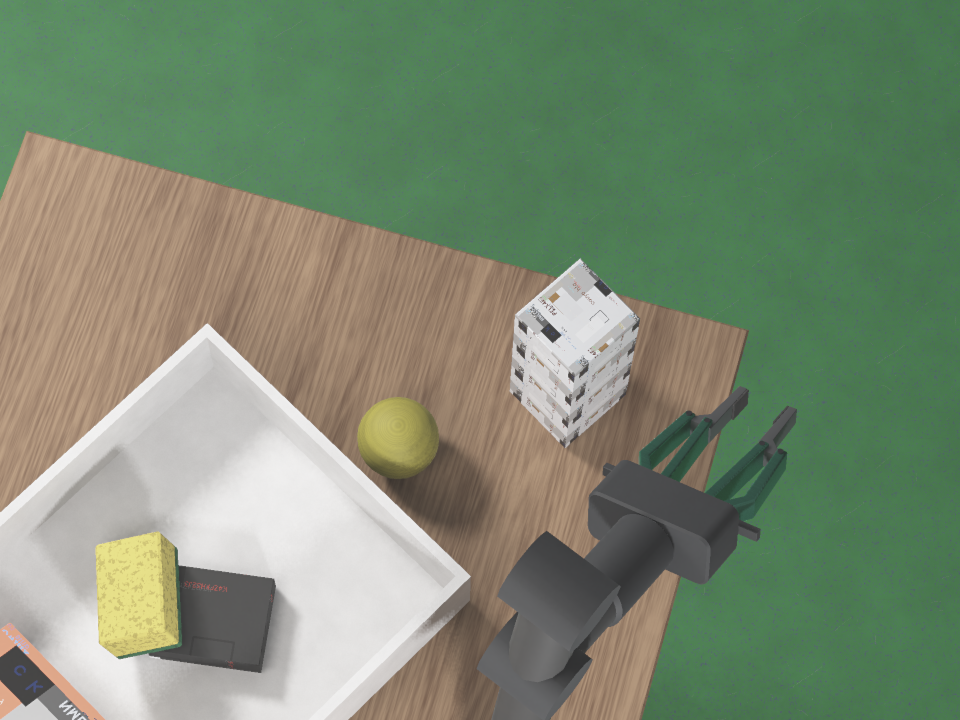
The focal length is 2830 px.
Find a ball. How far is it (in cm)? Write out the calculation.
Location: (398, 438)
Edge pixels: (369, 409), (426, 466)
Span in the image = √((426 - 369)² + (466 - 409)²) = 81 px
Physical span ≈ 6.5 cm
Depth = focal length × physical span / span in the image = 2830 × 6.5 / 81 = 227.1 cm
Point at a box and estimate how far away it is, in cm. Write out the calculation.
Location: (222, 619)
Edge pixels: (205, 664), (219, 571)
Span in the image = √((219 - 205)² + (664 - 571)²) = 94 px
Physical span ≈ 7.6 cm
Depth = focal length × physical span / span in the image = 2830 × 7.6 / 94 = 228.8 cm
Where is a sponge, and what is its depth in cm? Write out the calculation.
Location: (138, 595)
Edge pixels: (135, 536), (141, 654)
Span in the image = √((141 - 135)² + (654 - 536)²) = 118 px
Physical span ≈ 9.3 cm
Depth = focal length × physical span / span in the image = 2830 × 9.3 / 118 = 223.0 cm
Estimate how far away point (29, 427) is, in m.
2.341
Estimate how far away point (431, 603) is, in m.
2.218
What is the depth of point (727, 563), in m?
2.984
